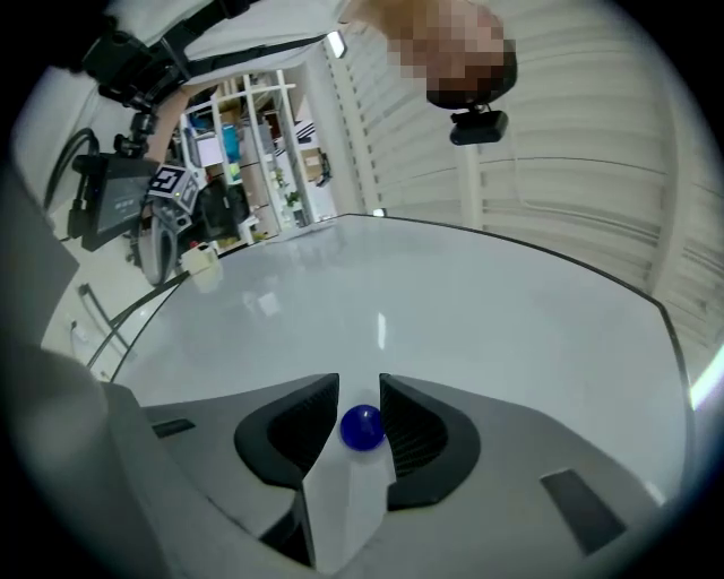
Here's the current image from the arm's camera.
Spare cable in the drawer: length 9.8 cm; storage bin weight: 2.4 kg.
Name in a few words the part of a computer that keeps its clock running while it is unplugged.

The CMOS battery

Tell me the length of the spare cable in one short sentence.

The spare cable is 9.8 cm long.

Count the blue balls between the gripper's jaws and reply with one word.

One

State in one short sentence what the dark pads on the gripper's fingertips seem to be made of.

They seem to be made of black rubber or soft plastic.

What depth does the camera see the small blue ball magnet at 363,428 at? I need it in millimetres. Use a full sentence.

The small blue ball magnet at 363,428 sits 95 mm from the camera.

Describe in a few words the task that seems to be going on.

Gripping a small ball over a table

